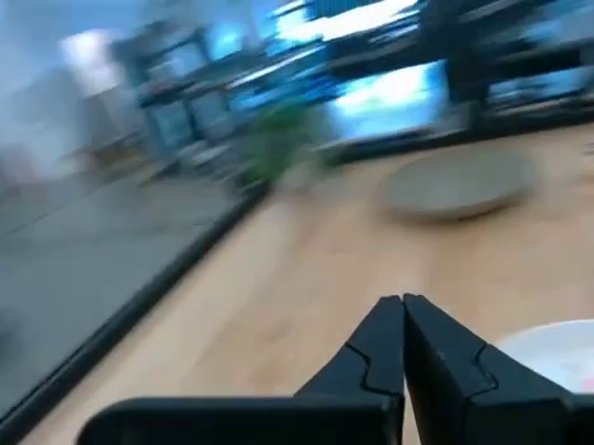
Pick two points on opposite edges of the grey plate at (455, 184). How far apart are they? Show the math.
Actual size: about 18.5 cm
Edges: (382, 198), (529, 171)
Apparent size = sqrt((529 - 382)^2 + (198 - 171)^2) = 149 px
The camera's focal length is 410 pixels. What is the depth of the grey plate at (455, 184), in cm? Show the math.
Distance = focal length * actual size / apparent size = 410 * 18.5 / 149 = 50.9 cm
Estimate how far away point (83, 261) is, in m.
2.725
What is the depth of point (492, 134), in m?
0.679
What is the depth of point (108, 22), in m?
2.981
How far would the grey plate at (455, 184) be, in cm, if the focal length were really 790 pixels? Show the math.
Distance = focal length * actual size / apparent size = 790 * 18.5 / 149 = 98.1 cm
